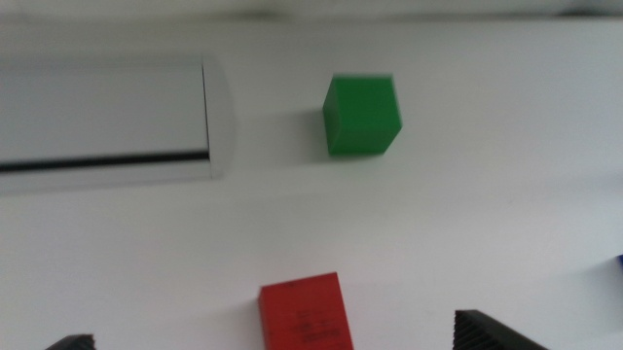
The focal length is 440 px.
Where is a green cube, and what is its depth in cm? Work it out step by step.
Position in the image: (360, 108)
Endpoints: (362, 76), (362, 154)
Size in pixels = 154 - 76 = 78 px
Physical size ~ 6.6 cm
Depth = focal length * physical size / size in pixels = 440 * 6.6 / 78 = 37.2 cm
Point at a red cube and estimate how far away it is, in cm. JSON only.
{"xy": [302, 304], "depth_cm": 27.4}
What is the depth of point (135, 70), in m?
0.398
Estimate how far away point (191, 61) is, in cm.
41.0
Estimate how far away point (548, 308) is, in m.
0.345
